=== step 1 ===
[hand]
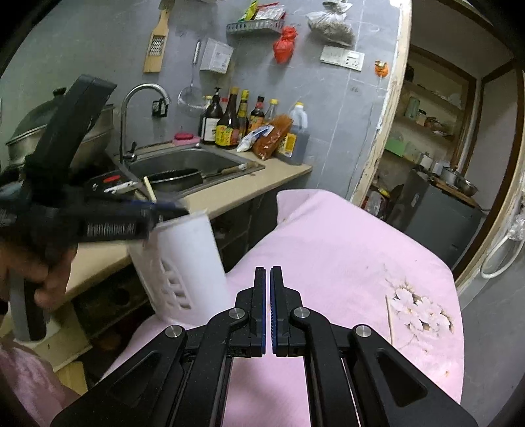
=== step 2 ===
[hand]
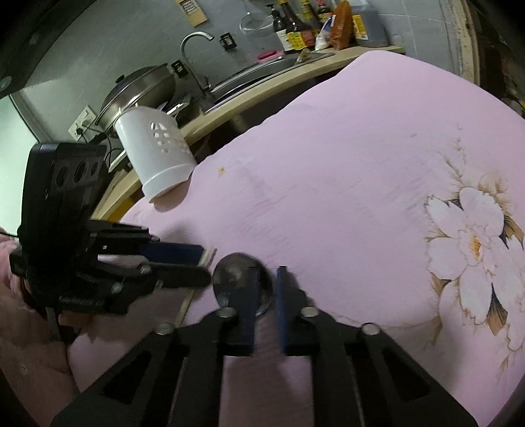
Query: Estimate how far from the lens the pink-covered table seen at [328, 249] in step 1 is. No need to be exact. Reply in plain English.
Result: I'd say 0.38 metres.
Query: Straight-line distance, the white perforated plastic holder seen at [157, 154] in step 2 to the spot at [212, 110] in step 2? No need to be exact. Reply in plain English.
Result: ~0.27 metres
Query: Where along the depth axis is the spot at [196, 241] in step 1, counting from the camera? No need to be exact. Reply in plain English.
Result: Estimated at 0.16 metres.
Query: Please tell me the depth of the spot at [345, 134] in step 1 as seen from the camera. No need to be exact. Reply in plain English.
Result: Close to 0.70 metres.
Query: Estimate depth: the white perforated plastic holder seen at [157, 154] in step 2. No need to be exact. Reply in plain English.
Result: Depth: 0.23 metres.
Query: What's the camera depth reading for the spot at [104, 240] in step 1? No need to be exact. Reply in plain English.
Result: About 0.09 metres.
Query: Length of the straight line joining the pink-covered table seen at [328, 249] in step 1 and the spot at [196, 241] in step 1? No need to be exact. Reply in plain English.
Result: Straight line: 0.29 metres.
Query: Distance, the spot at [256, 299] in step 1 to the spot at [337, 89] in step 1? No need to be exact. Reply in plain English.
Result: It's about 0.83 metres.
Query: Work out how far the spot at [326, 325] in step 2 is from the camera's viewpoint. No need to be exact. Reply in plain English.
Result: Around 0.07 metres.
